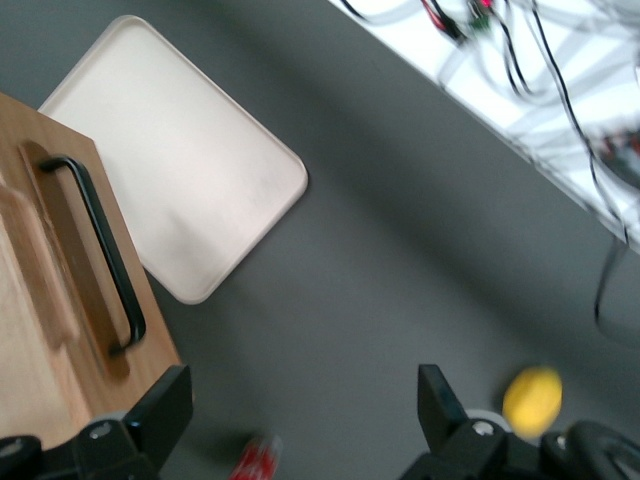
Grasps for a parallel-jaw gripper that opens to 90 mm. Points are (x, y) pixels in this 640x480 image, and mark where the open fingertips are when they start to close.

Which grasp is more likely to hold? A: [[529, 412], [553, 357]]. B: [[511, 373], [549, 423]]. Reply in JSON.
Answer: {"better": "B", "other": "finger_hits_object"}

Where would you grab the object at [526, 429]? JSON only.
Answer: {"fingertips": [[514, 368], [564, 409]]}

